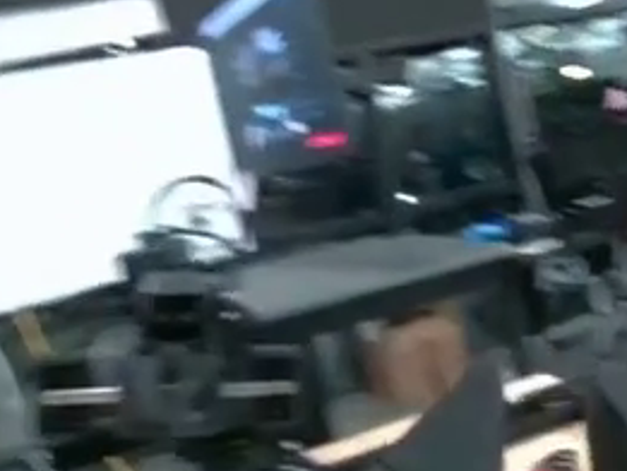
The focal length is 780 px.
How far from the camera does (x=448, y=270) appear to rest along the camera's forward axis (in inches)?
47.30

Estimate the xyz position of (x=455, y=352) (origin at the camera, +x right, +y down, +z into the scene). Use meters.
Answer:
(0.638, 0.521, 3.449)

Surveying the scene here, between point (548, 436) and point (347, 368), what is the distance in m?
2.984

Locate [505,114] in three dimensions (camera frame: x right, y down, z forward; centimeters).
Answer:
(92.6, -58.4, 368.9)

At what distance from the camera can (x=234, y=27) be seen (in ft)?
4.974

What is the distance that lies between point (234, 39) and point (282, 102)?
8.62 inches

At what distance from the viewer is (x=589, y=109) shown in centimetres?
243.9

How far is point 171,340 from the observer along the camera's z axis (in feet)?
2.059

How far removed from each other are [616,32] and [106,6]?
235.0 cm

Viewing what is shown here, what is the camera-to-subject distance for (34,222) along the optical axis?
3058 mm

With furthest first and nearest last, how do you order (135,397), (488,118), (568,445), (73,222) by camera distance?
(488,118)
(73,222)
(568,445)
(135,397)

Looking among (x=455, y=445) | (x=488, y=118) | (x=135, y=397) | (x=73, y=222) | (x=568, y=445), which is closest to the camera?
(x=455, y=445)

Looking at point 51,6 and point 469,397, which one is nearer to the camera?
point 469,397

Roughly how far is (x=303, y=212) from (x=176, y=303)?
2.922m

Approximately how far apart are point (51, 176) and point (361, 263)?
1961 mm

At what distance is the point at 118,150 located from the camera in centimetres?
311.1

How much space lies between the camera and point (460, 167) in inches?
145.29

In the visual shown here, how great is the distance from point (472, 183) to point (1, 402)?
2164 millimetres

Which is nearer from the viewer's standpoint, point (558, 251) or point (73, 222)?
point (558, 251)

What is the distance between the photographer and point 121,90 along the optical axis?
3122mm

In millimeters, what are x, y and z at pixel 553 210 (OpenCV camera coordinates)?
(799, -85, 2518)

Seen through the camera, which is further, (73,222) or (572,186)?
(73,222)

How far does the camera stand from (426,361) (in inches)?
134.90
